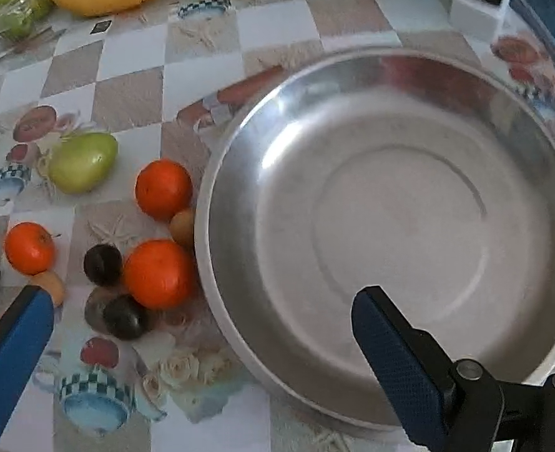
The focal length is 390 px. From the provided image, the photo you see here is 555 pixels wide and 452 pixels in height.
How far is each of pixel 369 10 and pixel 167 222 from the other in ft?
0.833

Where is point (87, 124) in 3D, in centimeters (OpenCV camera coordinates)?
(-15.7, -8.3, 28.2)

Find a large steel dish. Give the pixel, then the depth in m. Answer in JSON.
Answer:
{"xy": [396, 229], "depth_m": 0.224}

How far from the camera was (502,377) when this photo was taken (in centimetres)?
16.7

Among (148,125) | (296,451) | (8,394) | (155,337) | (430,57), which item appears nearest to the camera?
(8,394)

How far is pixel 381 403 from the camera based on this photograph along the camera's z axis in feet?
0.552

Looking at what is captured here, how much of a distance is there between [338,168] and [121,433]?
209 millimetres

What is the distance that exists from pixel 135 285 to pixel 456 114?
0.238m

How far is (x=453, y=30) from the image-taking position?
285 mm

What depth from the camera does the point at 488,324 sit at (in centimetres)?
19.4

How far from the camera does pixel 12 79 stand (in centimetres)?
32.0

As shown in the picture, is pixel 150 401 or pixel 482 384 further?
pixel 150 401

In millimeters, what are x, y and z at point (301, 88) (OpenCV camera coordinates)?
(18, -88, 239)

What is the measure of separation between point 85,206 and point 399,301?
0.718 feet

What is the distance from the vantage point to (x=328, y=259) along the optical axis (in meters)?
0.221

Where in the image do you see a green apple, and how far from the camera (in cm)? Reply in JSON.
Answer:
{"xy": [83, 160], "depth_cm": 23.0}

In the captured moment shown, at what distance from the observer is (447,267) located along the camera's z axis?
0.694 ft

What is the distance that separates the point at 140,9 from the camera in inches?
13.40

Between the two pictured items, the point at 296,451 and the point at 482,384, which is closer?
the point at 482,384
